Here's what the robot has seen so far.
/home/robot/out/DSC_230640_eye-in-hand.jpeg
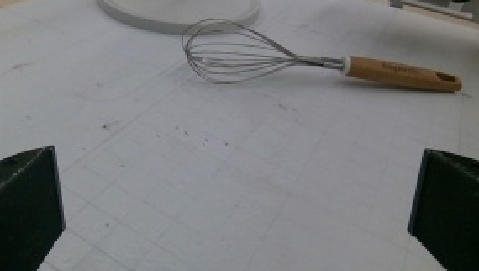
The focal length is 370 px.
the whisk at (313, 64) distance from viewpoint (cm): 37.3
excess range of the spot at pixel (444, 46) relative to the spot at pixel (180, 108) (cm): 21.9
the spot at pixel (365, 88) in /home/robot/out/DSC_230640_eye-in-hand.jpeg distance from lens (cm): 38.0
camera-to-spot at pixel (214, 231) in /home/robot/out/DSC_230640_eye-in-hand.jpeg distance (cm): 20.3
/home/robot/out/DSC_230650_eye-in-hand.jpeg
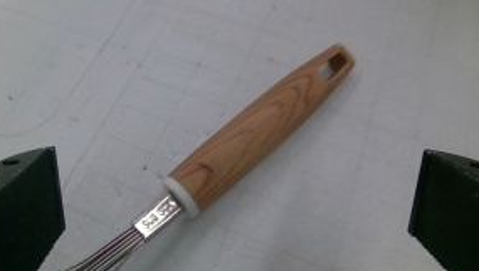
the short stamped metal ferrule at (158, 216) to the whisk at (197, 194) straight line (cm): 2.2
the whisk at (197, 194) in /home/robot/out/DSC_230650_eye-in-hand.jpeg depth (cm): 14.5
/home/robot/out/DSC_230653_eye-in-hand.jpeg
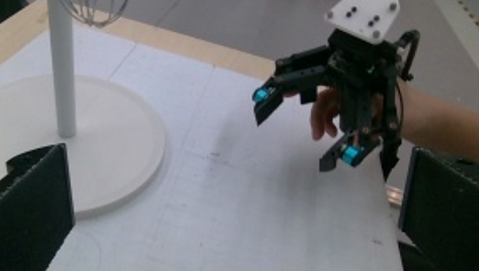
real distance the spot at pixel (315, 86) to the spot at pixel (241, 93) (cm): 15.9
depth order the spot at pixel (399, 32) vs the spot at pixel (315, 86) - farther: spot at pixel (399, 32)
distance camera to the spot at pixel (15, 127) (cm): 34.7
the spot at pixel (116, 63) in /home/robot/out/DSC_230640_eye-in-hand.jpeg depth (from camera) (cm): 33.5
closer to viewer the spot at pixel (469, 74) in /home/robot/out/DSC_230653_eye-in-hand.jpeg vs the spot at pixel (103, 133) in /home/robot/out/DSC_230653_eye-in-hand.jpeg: spot at pixel (103, 133) in /home/robot/out/DSC_230653_eye-in-hand.jpeg
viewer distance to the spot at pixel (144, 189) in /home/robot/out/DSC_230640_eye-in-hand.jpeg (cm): 21.7
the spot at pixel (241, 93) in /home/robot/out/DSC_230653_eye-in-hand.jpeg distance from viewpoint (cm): 52.6
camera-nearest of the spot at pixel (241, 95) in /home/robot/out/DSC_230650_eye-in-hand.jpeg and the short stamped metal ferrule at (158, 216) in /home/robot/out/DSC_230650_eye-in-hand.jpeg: short stamped metal ferrule at (158, 216) in /home/robot/out/DSC_230650_eye-in-hand.jpeg
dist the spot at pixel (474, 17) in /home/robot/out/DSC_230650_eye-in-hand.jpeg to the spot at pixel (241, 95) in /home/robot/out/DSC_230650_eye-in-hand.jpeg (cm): 15.8
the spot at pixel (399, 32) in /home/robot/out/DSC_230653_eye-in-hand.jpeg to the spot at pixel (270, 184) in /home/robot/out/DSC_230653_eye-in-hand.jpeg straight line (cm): 270.1
